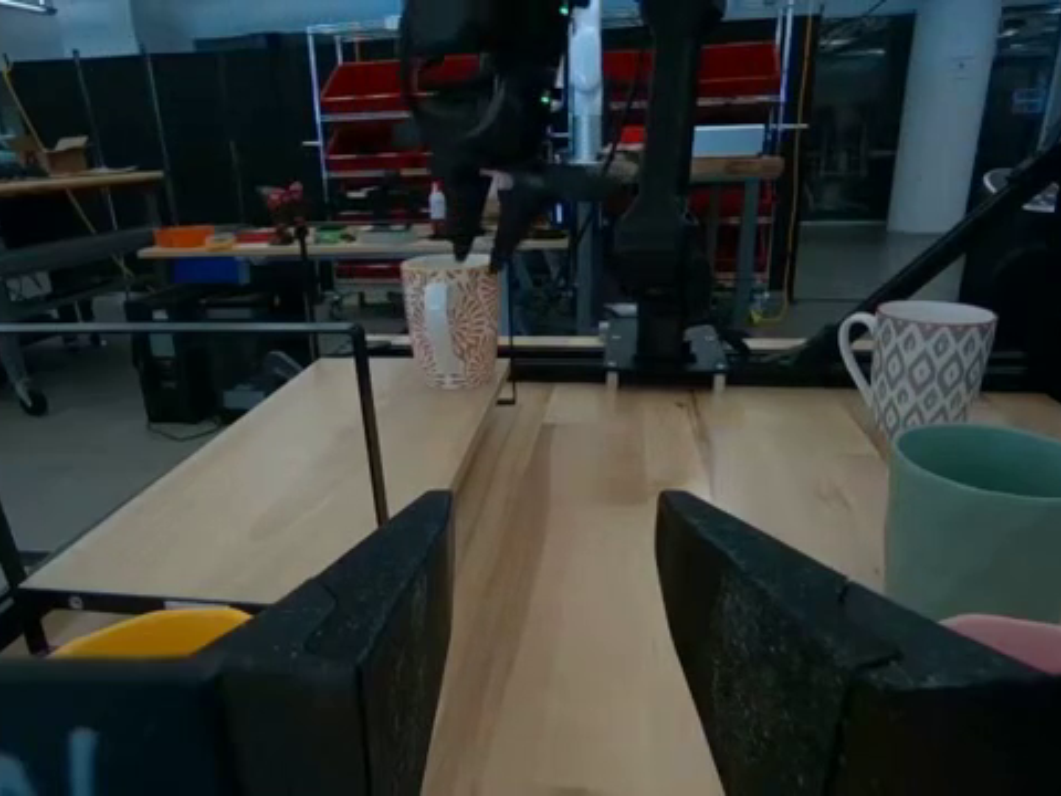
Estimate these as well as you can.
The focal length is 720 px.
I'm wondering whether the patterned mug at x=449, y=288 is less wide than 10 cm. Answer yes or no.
Yes

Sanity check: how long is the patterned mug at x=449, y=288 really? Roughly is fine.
Approx. 11 cm

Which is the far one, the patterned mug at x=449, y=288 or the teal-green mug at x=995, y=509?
The patterned mug

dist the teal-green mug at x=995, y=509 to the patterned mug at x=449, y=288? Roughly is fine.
Approx. 39 cm

